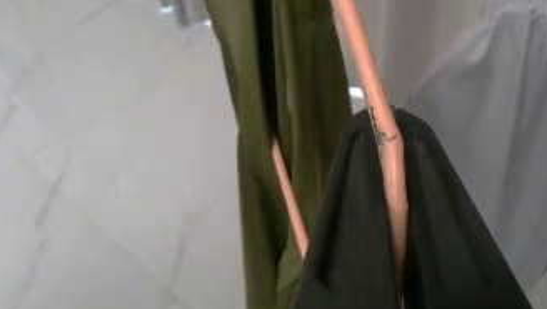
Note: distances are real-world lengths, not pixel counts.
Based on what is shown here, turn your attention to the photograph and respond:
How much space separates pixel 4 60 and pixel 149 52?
514 millimetres

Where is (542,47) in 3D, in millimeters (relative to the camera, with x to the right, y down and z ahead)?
(201, -80, 381)

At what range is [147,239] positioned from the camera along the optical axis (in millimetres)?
1437

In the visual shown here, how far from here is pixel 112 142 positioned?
5.591 feet

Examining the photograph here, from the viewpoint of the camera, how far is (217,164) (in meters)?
1.604

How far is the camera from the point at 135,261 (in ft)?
4.574

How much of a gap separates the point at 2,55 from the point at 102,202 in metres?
0.889

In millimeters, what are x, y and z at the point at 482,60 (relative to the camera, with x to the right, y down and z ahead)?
(158, -71, 393)

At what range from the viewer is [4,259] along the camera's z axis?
1.433 m

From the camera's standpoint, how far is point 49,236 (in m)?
1.474

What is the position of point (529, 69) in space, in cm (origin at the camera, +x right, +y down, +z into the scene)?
(19.5, -6.5, 39.1)

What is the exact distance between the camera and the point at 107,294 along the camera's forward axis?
133.6 centimetres

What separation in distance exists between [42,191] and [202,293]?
589mm

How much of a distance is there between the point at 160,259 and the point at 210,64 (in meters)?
0.798

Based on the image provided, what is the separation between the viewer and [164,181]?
1574 mm

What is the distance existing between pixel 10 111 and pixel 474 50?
1.761 meters

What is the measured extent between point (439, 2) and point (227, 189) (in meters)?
0.751

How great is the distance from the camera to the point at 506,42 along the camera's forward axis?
1.254ft
